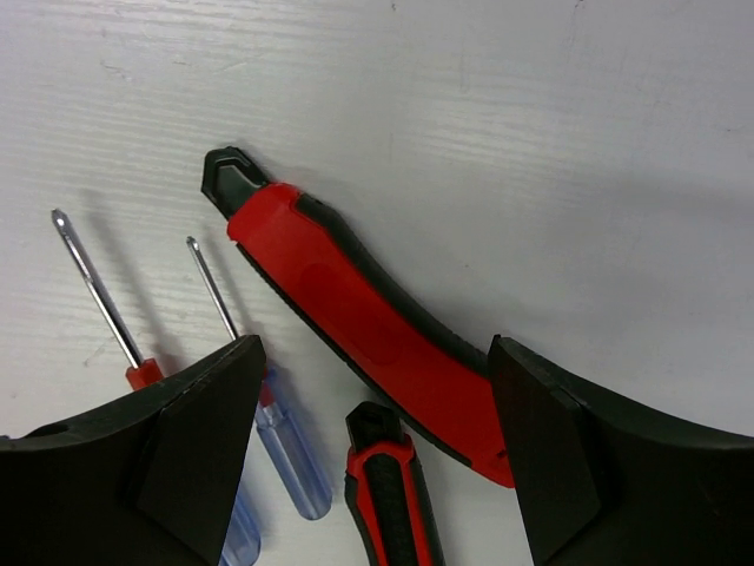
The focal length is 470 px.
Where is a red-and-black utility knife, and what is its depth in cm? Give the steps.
Location: (299, 244)
Edge pixels: (332, 348), (395, 283)
Span in the image = √((395 - 332)² + (348 - 283)²) = 91 px
Real span ≈ 3.1 cm
Depth = focal length · real span / span in the image = 470 · 3.1 / 91 = 16.0 cm
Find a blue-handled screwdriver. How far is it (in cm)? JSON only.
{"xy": [284, 439], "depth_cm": 17.8}
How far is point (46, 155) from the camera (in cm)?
15.4
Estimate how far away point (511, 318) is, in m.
0.17
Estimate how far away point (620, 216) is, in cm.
15.8
